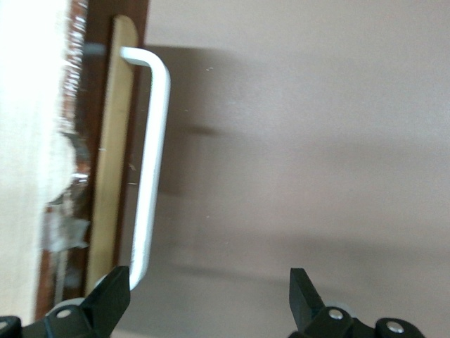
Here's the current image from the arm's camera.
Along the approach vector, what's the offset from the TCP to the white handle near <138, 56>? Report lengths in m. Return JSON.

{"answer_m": 0.026}

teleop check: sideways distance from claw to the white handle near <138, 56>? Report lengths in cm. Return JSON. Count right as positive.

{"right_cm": -4.8}

